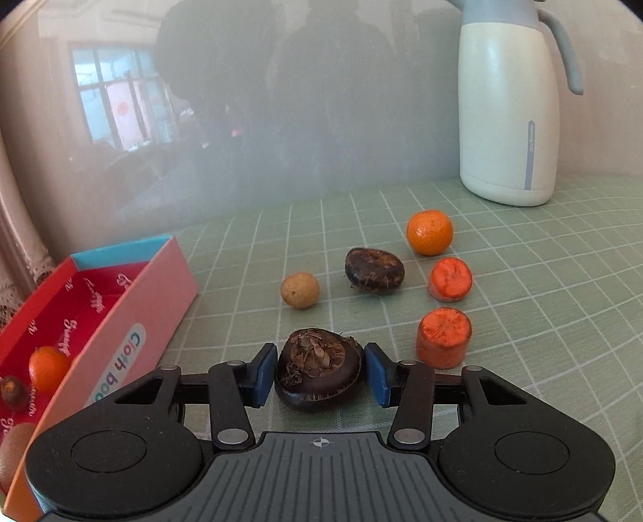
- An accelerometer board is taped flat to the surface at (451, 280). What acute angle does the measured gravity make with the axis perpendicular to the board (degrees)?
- around 31°
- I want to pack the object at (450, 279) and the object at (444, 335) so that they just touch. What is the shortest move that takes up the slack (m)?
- around 0.03 metres
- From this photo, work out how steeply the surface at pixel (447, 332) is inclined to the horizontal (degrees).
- around 4°
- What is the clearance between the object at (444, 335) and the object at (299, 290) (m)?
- around 0.08 metres
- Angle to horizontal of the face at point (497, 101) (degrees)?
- around 84°
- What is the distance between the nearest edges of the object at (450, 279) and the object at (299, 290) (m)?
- around 0.08 metres
